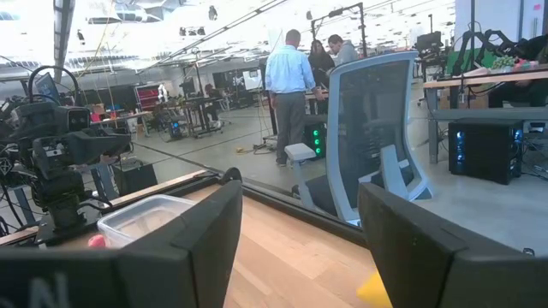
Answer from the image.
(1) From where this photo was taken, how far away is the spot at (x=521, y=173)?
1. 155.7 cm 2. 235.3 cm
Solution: 2
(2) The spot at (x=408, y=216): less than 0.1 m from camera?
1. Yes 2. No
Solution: 1
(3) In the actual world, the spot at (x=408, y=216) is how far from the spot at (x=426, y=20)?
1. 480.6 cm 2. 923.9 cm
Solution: 1
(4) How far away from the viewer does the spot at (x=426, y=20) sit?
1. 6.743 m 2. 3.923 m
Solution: 2
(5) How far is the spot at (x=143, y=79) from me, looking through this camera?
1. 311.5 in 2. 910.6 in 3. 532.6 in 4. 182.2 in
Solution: 4
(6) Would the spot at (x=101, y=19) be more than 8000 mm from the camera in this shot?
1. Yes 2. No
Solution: 2
